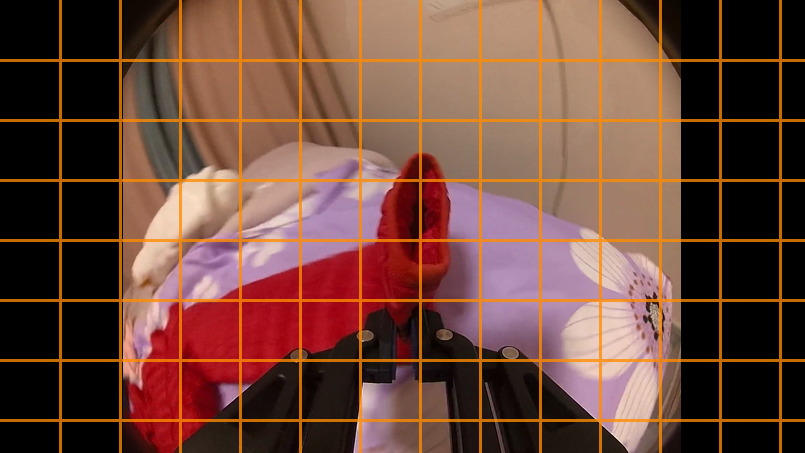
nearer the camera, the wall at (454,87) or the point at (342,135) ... The wall at (454,87)
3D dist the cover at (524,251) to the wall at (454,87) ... 67.3 centimeters
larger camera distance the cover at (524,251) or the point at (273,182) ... The point at (273,182)
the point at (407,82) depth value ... 72.1 centimeters
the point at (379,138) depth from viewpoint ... 115.7 centimeters
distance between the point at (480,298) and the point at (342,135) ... 137.4 centimeters
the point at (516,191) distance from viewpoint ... 67.1 centimeters
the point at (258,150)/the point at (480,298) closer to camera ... The point at (480,298)
